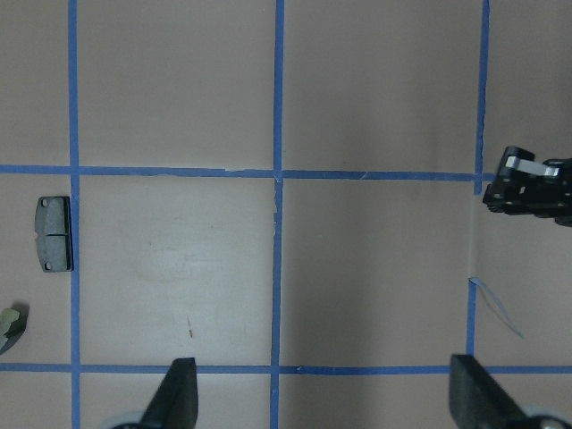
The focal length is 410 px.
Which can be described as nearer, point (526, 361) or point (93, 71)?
point (93, 71)

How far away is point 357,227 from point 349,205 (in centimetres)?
2.9

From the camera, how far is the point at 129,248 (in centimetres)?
49.4

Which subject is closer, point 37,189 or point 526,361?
point 37,189

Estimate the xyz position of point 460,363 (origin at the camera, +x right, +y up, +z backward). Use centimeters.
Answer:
(5.7, -5.0, -13.7)

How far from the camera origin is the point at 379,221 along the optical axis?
1.643 ft

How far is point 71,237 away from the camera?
48.9 centimetres

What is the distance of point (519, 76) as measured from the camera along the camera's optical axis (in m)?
0.495

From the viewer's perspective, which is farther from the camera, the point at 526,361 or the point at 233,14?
the point at 526,361

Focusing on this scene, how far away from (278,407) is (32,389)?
300mm

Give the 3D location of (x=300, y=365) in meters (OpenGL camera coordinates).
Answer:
(0.013, -0.187, -0.508)

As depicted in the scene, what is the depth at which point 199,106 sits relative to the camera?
48.6 cm

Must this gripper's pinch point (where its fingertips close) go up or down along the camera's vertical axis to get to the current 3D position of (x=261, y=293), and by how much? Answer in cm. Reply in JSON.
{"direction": "down", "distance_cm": 3.8}

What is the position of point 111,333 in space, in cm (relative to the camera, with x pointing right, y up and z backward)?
(-21.6, -14.5, -49.9)

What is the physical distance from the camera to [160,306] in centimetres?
49.9

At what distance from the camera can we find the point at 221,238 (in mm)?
496

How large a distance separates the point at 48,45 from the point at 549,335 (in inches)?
27.50

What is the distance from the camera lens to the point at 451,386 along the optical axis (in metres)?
0.143

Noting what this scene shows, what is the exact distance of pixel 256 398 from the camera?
0.509m

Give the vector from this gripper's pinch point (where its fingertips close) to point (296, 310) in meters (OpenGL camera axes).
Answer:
(-0.004, -0.060, -0.344)

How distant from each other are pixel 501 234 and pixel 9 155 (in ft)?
1.957

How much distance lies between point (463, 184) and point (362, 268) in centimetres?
15.9

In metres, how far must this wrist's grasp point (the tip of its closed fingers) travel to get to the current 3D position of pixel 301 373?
0.374

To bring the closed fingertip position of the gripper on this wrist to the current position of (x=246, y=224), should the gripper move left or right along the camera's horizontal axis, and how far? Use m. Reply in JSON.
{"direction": "left", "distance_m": 0.064}

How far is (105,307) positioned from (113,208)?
120 millimetres
